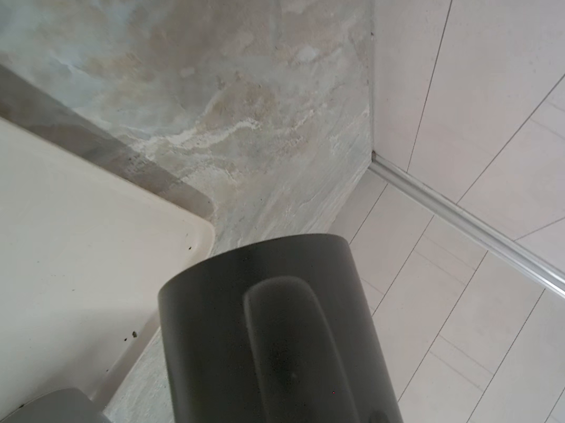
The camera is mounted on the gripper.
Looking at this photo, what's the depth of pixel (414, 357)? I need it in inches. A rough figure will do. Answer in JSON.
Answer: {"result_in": 27}
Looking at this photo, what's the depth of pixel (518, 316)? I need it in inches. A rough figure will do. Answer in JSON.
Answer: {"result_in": 26}
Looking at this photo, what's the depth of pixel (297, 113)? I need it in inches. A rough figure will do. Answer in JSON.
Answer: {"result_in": 14}
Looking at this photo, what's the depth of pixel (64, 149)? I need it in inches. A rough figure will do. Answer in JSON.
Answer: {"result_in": 7}
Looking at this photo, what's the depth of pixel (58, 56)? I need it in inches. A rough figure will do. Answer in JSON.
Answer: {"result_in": 6}
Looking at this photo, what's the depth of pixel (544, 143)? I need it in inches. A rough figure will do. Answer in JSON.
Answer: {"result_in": 15}
